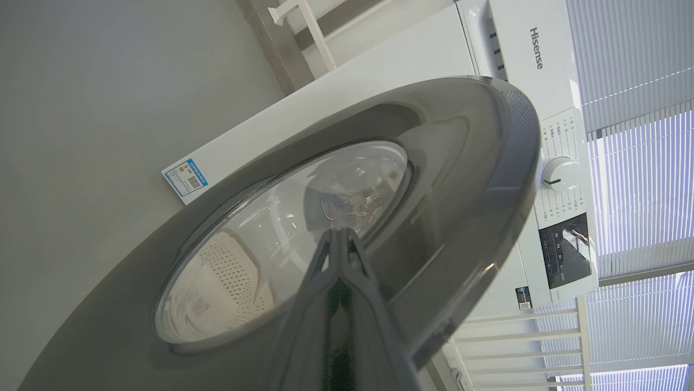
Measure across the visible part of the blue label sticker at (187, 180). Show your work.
Actual size ≈ 6.5 cm
Opposite edges: (178, 165), (193, 190)
Apparent size = √((193 − 178)² + (190 − 165)²) = 29 px
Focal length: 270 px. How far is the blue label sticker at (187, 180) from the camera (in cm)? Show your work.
Distance from the camera = focal length × actual size / apparent size = 270 × 6.5 / 29 = 60.5 cm
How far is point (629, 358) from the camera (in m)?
1.566
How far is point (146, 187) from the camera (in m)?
0.578
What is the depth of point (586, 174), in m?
0.378
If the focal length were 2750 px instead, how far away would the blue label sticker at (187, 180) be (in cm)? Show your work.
Distance from the camera = focal length × actual size / apparent size = 2750 × 6.5 / 29 = 616.4 cm
